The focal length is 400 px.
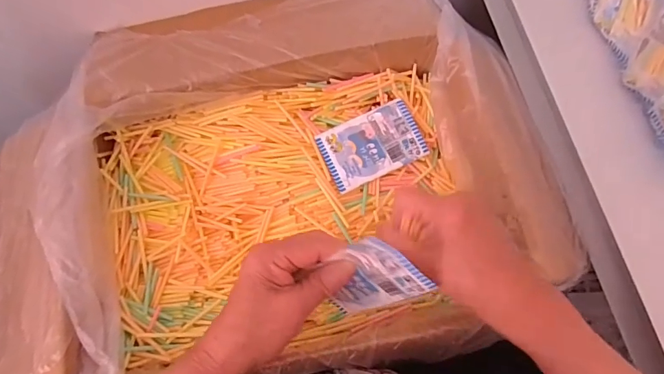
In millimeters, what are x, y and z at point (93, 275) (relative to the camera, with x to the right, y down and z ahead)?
(-206, 76, 347)

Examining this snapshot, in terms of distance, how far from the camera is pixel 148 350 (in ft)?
1.233

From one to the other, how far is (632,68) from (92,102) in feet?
1.678

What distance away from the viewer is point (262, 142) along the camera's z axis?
427 mm

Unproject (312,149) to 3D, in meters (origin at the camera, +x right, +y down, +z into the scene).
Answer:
(-0.021, -0.040, 0.427)

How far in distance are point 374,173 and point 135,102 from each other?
24.3cm

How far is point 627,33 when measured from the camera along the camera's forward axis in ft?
1.238

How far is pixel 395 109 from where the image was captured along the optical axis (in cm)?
43.3

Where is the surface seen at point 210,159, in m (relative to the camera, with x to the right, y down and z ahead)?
(-0.130, -0.029, 0.432)

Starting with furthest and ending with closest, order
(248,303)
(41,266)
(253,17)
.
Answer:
(253,17) > (41,266) > (248,303)

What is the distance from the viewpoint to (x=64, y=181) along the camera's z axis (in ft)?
1.176

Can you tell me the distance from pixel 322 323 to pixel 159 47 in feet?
1.078

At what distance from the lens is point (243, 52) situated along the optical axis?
40.1cm

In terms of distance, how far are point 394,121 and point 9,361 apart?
0.419 m

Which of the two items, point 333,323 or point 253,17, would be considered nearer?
point 333,323

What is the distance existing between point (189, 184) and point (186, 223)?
4.4 cm

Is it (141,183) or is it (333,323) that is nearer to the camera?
(333,323)

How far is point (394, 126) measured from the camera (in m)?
0.429

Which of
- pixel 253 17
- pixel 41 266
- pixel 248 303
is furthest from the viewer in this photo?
pixel 253 17

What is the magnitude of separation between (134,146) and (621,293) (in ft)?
1.640

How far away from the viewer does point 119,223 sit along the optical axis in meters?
0.407

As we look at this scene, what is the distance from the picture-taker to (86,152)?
0.376 metres

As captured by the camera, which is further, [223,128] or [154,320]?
[223,128]
